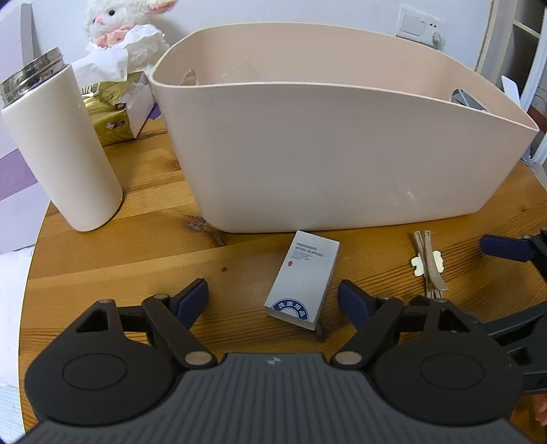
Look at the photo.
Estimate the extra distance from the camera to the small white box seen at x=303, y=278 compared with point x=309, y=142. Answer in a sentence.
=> It's 0.034 m deeper.
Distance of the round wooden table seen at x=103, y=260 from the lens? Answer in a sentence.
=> It's about 0.164 m away.
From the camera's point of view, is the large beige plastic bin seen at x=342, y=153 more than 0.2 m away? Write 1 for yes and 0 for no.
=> 0
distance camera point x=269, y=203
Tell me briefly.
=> Maybe 0.145 m.
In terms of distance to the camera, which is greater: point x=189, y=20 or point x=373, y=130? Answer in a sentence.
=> That would be point x=189, y=20.
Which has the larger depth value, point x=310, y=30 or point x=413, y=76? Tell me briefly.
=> Farther: point x=413, y=76
